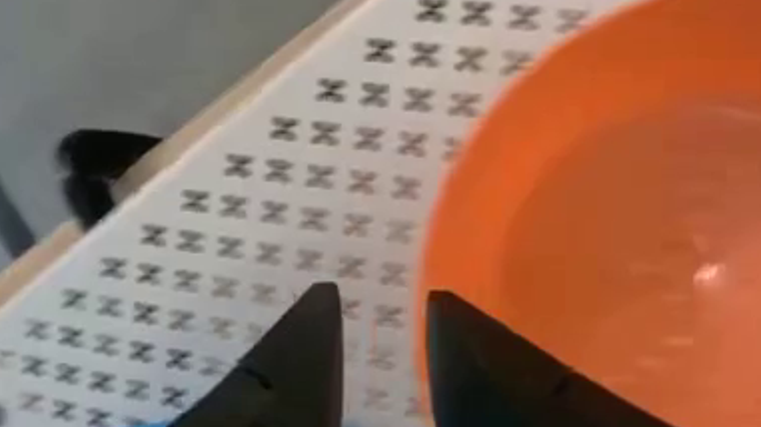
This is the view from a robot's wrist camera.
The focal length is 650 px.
Straight-line range from the fingertips to the orange bowl near [700, 214]: 8.4 centimeters.
